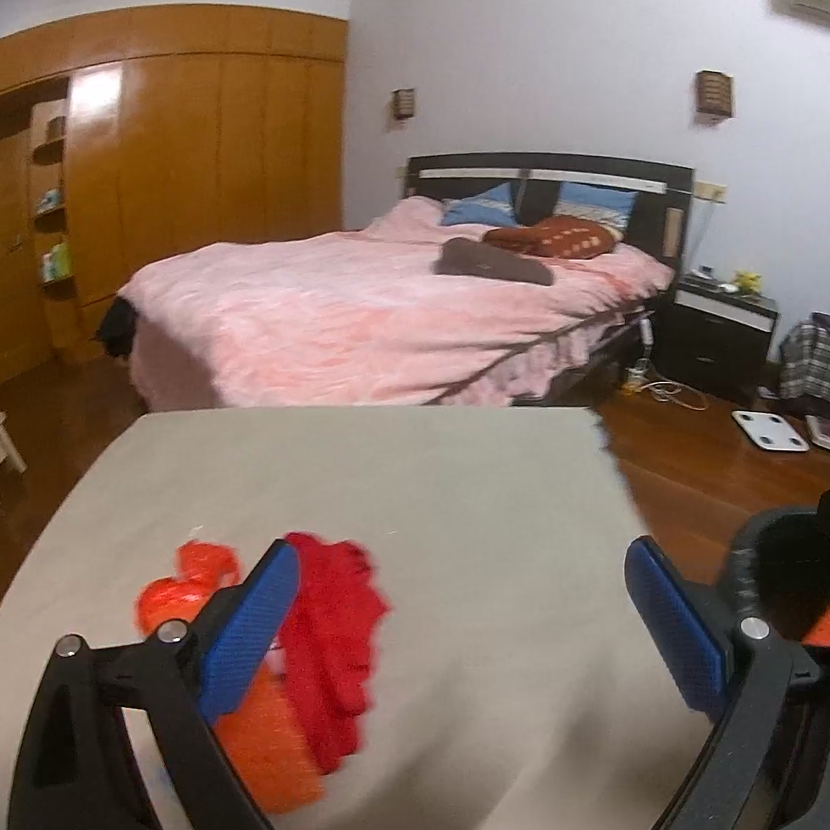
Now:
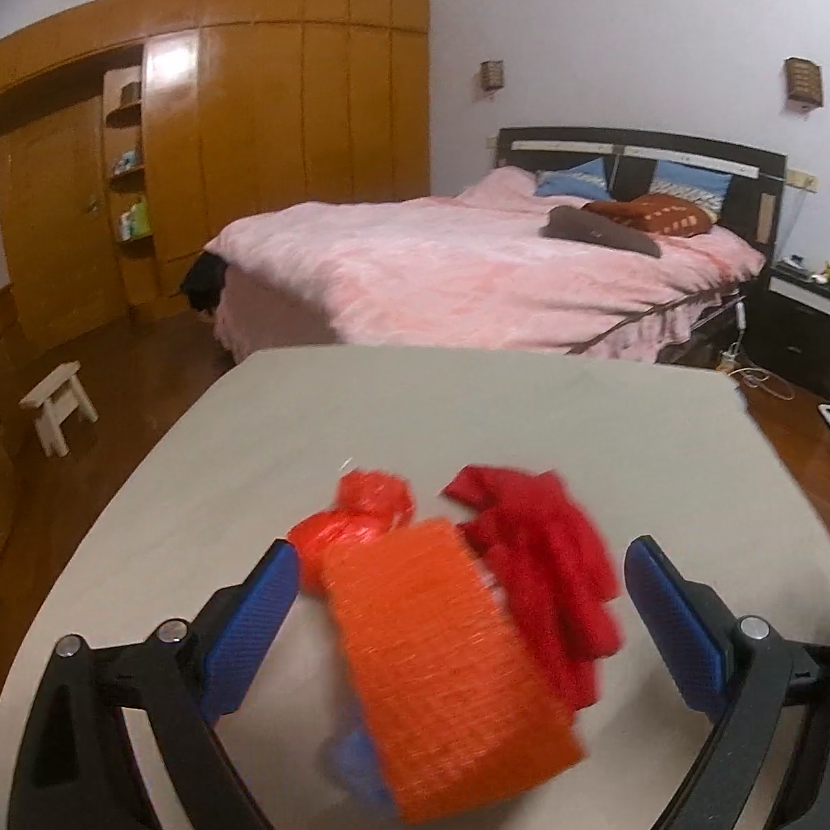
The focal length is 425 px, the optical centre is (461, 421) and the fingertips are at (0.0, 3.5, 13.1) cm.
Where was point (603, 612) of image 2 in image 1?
[353, 676]
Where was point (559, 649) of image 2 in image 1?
[322, 706]
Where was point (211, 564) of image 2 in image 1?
[97, 616]
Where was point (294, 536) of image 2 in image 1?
[139, 599]
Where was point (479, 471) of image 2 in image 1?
[297, 538]
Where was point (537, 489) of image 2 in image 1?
[322, 561]
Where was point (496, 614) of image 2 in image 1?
[270, 673]
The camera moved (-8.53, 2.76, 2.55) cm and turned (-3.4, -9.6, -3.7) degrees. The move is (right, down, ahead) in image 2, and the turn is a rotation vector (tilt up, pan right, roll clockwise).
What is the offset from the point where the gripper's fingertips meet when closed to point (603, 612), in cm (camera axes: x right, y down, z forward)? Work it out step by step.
Same point in image 1: (353, 676)
Lens distortion: too large to triangulate
Depth ≈ 15.4 cm
Right of the camera ≈ 5.8 cm
Down from the camera ≈ 7.8 cm
Offset = (right, down, depth) - fingertips = (5.8, 7.8, 15.4) - (0.0, 3.5, 13.1) = (5.8, 4.3, 2.3) cm
Between the fingers? no
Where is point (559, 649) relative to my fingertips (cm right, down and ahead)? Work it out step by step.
Same point in image 1: (322, 706)
Lens distortion: too large to triangulate
Depth ≈ 14.8 cm
Right of the camera ≈ 3.9 cm
Down from the camera ≈ 9.0 cm
Offset = (right, down, depth) - fingertips = (3.9, 9.0, 14.8) - (0.0, 3.5, 13.1) = (3.9, 5.5, 1.7) cm
Between the fingers? no
